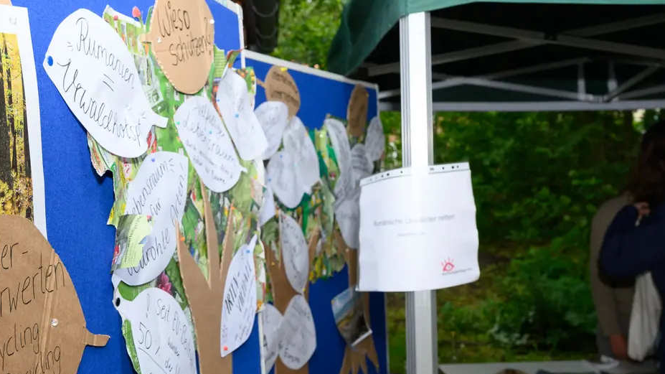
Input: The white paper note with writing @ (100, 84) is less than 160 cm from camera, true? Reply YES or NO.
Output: YES.
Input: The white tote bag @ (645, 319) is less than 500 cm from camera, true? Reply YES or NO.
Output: YES.
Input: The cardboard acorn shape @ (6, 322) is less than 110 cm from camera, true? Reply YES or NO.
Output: YES.
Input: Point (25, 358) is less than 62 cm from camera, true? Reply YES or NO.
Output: NO.
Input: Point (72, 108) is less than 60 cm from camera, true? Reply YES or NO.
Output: NO.
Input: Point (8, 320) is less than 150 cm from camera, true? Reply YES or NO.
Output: YES.
